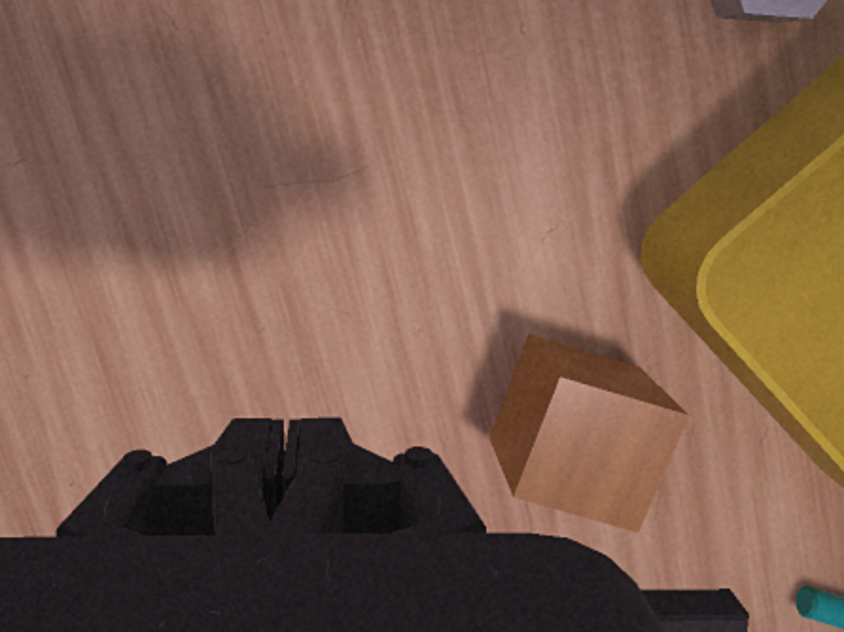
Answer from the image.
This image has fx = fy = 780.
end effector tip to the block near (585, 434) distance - 4.2 inches.
